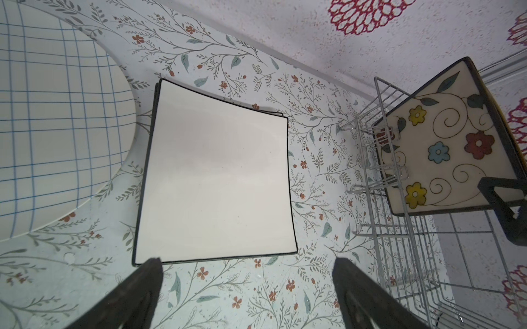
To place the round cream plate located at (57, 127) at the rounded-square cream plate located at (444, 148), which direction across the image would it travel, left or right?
right

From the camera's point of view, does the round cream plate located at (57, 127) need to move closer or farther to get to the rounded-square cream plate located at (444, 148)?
farther

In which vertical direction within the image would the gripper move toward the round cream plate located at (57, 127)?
up

